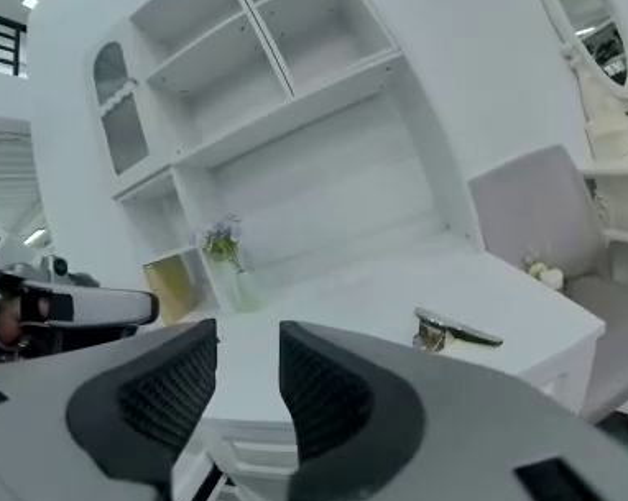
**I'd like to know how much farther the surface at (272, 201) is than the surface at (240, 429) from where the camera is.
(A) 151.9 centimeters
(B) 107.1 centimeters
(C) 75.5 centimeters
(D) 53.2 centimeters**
D

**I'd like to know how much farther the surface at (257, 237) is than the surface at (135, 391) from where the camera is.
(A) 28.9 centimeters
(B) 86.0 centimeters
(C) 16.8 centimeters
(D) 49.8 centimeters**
B

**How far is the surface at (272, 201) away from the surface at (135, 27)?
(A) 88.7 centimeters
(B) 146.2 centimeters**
A

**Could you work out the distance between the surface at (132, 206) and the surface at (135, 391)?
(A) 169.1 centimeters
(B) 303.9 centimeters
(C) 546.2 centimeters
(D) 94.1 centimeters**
D

